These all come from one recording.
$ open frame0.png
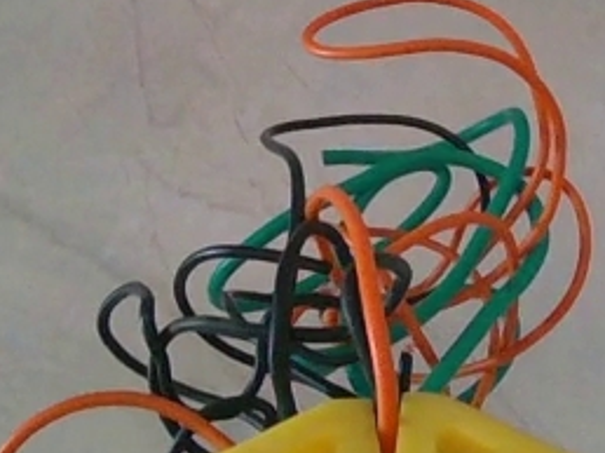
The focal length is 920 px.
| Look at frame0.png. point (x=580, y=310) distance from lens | 22 centimetres |
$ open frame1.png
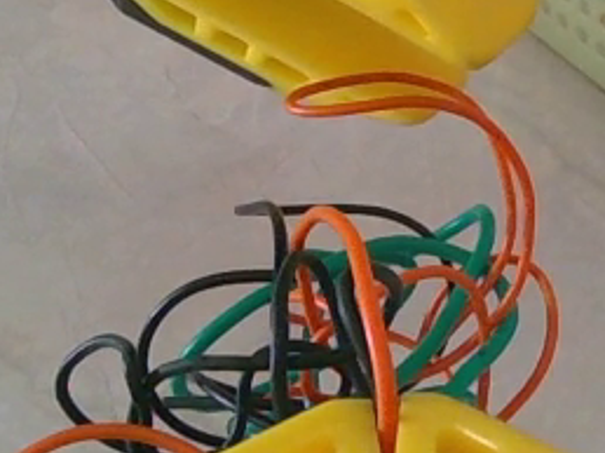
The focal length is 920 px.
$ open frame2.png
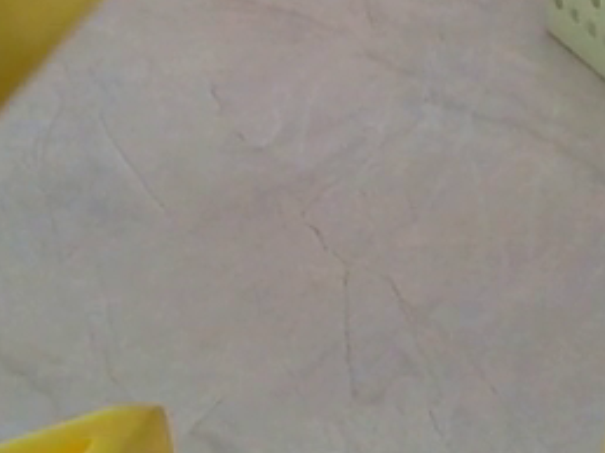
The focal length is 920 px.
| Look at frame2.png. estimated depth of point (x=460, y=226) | 36 centimetres |
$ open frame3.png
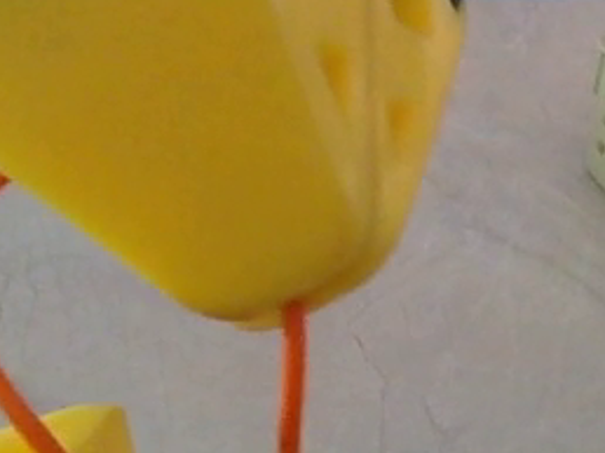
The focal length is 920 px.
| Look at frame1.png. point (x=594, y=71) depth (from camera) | 42 centimetres |
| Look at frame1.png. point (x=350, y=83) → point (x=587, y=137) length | 26 centimetres |
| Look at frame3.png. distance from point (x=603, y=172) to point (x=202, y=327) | 23 centimetres |
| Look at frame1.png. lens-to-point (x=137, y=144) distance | 41 centimetres |
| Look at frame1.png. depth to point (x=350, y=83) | 16 centimetres |
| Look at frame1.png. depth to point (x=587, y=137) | 40 centimetres |
